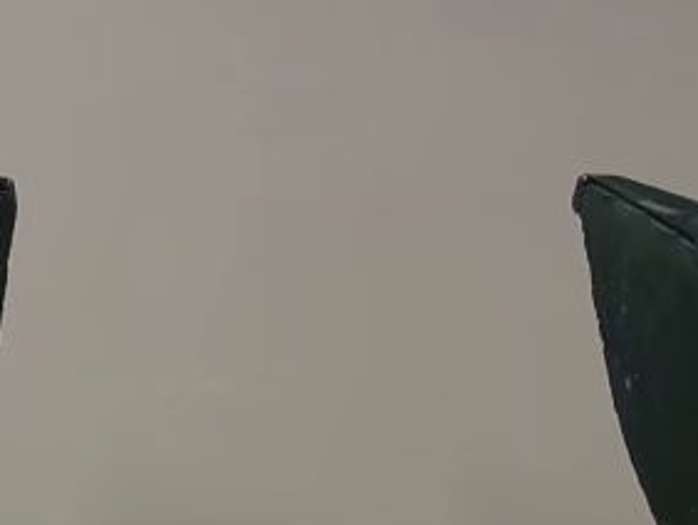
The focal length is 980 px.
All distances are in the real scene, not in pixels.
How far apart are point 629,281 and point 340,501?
0.120 meters

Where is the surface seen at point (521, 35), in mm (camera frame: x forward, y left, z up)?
(419, -72, 96)

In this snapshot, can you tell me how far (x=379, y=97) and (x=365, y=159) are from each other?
0.143 ft

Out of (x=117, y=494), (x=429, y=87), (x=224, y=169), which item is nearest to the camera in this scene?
(x=117, y=494)

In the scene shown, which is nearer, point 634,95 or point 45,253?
point 45,253

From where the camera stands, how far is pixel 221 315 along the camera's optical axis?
0.257 meters

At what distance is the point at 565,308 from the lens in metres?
0.283

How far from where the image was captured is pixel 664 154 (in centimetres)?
35.8

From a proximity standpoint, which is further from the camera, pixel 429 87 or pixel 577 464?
pixel 429 87

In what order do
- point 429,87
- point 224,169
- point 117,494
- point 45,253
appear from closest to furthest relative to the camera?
1. point 117,494
2. point 45,253
3. point 224,169
4. point 429,87

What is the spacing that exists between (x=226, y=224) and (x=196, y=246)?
14 mm

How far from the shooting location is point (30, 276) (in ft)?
0.844

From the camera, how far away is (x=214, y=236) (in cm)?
28.3

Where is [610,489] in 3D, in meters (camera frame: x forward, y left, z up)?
(0.236, -0.058, -0.050)

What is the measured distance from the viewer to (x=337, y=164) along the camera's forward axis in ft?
1.055

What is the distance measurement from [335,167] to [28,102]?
108mm

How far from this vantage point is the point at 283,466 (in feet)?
0.733

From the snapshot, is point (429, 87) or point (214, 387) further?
point (429, 87)

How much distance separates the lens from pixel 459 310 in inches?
10.81

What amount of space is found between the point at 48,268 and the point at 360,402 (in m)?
0.091

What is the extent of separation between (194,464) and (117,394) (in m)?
0.027

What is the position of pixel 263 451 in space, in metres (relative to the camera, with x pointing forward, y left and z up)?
(0.225, 0.020, -0.042)

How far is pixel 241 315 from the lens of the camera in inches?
10.17
